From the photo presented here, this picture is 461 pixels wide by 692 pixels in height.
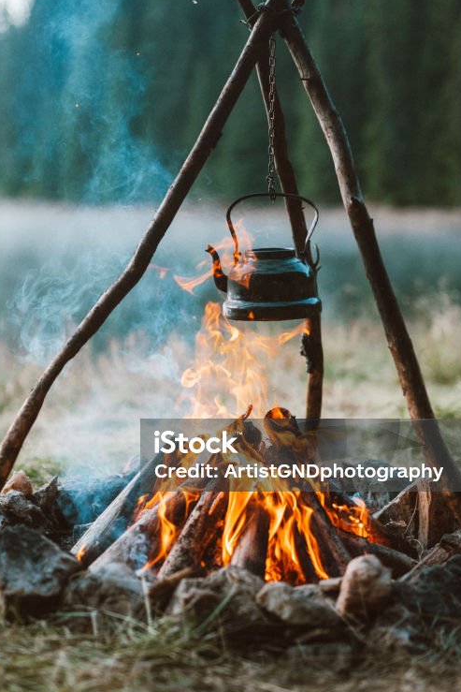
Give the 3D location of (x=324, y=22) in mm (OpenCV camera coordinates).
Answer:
(2212, -7553, 17329)

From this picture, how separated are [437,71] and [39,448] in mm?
14712

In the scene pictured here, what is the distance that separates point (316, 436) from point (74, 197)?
9704 millimetres

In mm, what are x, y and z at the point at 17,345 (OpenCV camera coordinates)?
(-2882, -14, 10185)

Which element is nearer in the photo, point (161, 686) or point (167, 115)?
point (161, 686)

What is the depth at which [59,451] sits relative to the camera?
4.89 metres

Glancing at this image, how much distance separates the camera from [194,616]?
2247 mm

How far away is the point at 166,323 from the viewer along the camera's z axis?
30.1 feet

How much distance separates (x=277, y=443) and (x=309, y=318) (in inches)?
20.6

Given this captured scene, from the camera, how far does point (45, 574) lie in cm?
237

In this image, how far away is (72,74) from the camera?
1722 centimetres

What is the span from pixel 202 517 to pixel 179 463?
1.19ft

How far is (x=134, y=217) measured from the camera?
35.0 ft

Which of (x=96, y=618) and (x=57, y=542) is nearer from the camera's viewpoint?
(x=96, y=618)

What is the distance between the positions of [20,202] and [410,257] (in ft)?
34.8

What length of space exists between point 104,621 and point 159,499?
67 cm

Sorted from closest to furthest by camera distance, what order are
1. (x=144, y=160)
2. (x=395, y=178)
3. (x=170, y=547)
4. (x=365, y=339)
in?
(x=170, y=547) → (x=144, y=160) → (x=365, y=339) → (x=395, y=178)

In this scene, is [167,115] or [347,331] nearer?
[347,331]

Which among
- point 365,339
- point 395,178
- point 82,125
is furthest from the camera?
point 395,178

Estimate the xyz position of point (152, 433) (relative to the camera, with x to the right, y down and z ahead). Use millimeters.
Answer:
(-344, 383, 3378)

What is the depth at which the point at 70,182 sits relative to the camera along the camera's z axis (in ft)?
46.1

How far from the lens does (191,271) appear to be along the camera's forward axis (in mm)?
9020

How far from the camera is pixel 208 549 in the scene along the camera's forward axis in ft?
9.05
